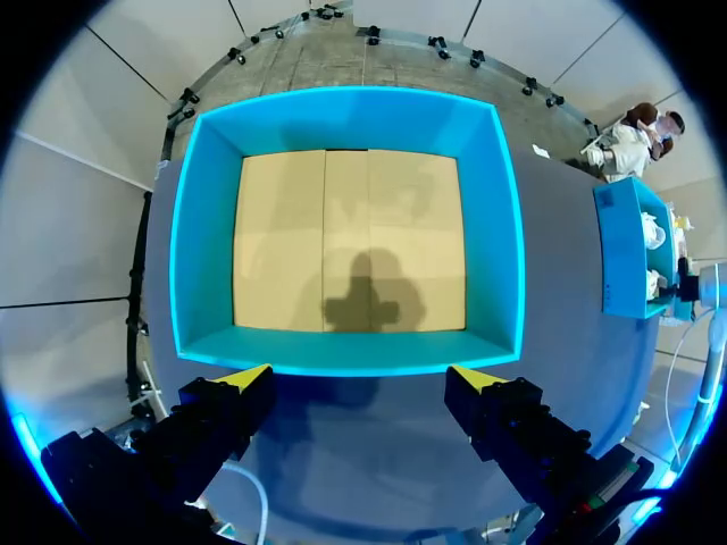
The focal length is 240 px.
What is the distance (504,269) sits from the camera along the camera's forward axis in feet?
0.768

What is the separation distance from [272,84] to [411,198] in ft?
5.078

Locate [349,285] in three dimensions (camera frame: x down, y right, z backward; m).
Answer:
(0.011, -0.018, -0.341)

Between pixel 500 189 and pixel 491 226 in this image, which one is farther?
pixel 491 226

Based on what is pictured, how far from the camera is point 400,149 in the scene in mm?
333

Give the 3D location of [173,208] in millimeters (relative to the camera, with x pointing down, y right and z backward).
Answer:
(-132, -358, -339)

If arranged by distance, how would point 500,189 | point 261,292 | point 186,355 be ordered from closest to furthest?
1. point 186,355
2. point 500,189
3. point 261,292

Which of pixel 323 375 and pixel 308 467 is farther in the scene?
pixel 308 467

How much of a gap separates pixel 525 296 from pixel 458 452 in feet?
1.038

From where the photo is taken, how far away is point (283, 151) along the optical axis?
1.102ft

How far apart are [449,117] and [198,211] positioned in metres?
0.337

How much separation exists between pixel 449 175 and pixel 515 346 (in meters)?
0.271

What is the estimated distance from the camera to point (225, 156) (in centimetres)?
28.3

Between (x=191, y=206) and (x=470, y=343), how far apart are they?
0.377m

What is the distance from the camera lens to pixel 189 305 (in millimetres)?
227

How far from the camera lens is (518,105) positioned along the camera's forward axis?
1142 mm

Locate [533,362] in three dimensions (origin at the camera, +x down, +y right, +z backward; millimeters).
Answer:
(159, 320, -345)

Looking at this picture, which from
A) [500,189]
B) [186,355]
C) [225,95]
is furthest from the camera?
[225,95]

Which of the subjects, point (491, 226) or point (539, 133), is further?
point (539, 133)

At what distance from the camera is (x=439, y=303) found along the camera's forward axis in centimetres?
34.3

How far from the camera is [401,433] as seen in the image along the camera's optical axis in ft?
1.122

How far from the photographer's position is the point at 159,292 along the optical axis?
0.339 metres

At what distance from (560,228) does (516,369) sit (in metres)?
0.285
